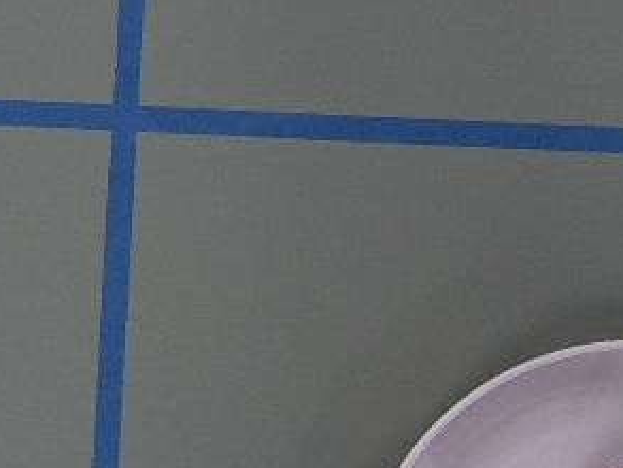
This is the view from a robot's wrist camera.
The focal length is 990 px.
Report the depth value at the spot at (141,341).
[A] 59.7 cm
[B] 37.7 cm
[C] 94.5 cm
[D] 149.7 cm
B
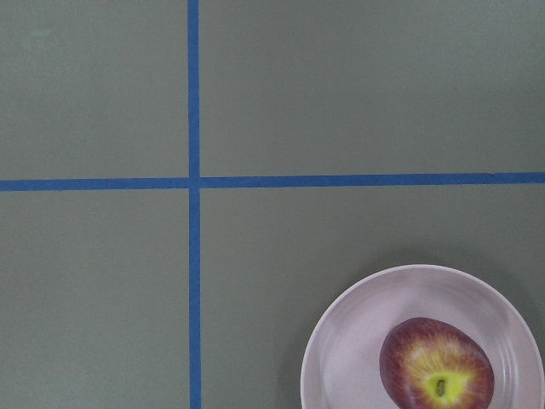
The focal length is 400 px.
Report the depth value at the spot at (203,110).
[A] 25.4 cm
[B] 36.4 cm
B
